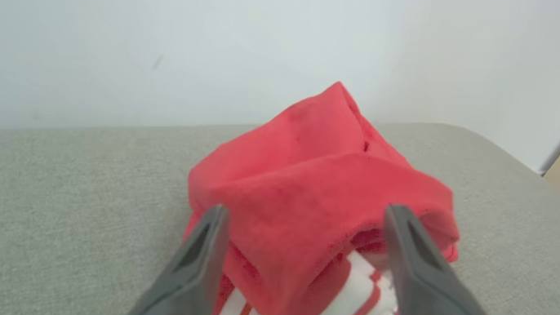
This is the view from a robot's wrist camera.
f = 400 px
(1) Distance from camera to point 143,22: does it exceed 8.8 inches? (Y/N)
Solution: Y
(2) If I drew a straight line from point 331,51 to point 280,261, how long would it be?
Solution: ~20.5 inches
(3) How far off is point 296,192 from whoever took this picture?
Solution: ~5.2 inches
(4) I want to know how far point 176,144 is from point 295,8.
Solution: ~11.6 inches
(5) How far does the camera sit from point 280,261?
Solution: ~4.9 inches
